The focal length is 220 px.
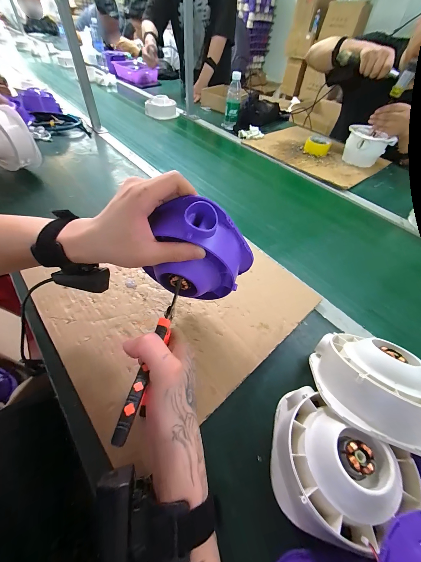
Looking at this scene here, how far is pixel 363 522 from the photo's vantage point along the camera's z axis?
199 millimetres

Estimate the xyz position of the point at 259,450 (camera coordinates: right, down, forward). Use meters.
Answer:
(0.059, 0.204, 0.270)

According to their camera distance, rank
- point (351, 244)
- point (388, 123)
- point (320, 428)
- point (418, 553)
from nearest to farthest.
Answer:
1. point (418, 553)
2. point (320, 428)
3. point (351, 244)
4. point (388, 123)

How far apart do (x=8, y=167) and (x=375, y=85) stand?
137.6 centimetres

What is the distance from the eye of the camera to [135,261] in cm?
24.4

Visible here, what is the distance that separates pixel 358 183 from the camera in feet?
2.464

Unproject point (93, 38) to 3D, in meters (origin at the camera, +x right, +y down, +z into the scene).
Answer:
(-0.902, -1.861, 1.710)

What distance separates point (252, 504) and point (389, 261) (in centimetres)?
57.3

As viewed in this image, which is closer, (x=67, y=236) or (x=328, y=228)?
(x=67, y=236)

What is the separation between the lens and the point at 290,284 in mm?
434

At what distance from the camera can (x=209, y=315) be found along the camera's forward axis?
373 millimetres

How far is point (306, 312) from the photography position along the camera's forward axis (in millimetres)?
387

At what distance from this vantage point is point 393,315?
434mm

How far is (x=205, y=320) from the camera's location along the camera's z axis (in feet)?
1.198

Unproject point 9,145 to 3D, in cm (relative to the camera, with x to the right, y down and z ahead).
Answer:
(-49.5, -33.4, 54.9)

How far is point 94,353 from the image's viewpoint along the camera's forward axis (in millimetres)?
317

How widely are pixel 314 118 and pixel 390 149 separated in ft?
2.674

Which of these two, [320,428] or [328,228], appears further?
[328,228]

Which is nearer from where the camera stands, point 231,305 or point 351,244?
point 231,305

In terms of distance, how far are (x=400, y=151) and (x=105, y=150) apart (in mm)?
1077

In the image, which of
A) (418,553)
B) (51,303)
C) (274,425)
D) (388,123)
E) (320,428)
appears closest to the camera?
(418,553)

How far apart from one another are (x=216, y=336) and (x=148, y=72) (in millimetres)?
1740

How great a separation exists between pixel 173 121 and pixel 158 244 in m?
1.096
